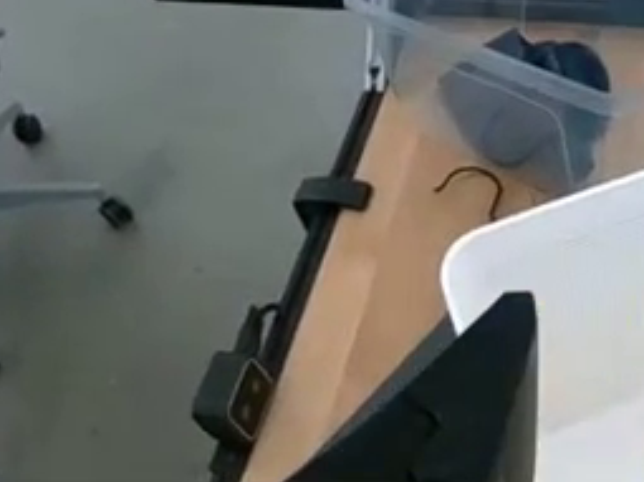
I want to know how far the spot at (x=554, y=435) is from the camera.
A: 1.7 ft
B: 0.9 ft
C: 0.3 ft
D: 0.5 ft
A
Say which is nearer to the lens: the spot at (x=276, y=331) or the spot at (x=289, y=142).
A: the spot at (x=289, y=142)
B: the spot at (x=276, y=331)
B
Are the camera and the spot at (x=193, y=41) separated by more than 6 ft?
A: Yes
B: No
A
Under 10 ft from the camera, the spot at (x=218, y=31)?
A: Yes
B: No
A
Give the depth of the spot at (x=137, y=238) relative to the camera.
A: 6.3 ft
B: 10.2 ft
A
